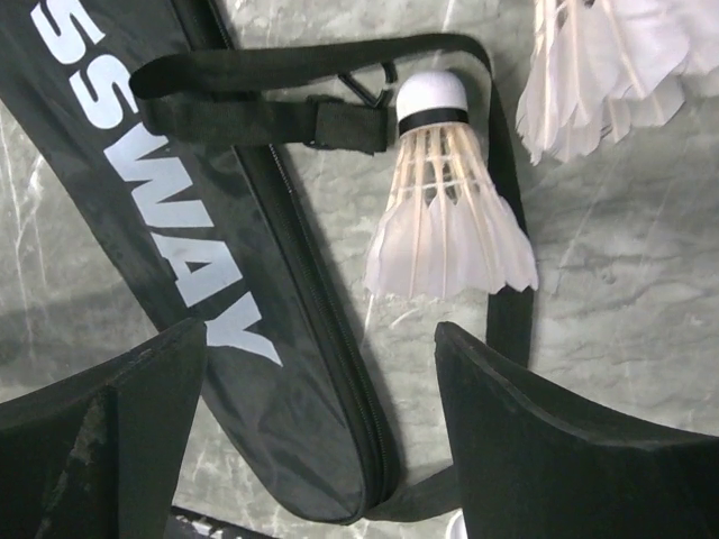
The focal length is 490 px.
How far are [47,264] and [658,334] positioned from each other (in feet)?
1.253

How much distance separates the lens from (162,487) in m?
0.111

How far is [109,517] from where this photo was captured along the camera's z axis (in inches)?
3.35

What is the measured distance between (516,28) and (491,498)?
16.0 cm

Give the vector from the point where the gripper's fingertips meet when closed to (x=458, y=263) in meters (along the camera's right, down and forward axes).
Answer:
(0.045, -0.020, 0.010)

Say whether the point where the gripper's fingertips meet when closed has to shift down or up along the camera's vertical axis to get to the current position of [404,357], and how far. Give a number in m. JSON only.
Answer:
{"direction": "down", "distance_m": 0.026}

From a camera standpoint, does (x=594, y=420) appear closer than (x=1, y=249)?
Yes

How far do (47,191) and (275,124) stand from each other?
0.694 ft

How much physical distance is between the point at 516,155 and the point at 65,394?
17.2cm

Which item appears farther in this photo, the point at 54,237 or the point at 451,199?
the point at 54,237

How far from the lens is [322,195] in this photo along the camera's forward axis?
0.771ft

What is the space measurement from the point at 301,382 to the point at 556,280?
0.140m

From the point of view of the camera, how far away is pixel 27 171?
324 millimetres

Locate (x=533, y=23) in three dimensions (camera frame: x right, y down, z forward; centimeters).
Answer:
(6.2, -8.9, 17.7)

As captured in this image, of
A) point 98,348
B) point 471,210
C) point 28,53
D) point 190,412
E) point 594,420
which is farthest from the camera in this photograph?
point 98,348

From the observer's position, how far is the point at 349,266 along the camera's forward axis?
0.242 meters

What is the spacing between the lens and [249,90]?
0.721ft

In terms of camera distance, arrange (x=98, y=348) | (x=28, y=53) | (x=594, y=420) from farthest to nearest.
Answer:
(x=98, y=348)
(x=28, y=53)
(x=594, y=420)

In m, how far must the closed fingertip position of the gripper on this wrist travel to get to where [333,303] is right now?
0.097

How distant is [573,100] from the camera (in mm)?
133

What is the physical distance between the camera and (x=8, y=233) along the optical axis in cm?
35.7

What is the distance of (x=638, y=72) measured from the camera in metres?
0.122

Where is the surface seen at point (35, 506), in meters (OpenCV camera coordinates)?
(-0.044, 0.032, 0.064)

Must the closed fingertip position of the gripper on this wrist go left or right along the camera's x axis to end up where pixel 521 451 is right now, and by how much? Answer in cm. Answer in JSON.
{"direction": "right", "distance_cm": 3.9}

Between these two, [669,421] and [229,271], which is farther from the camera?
[229,271]

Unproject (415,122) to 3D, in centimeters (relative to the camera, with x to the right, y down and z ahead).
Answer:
(2.0, -5.3, 17.7)

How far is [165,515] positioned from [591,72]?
0.155m
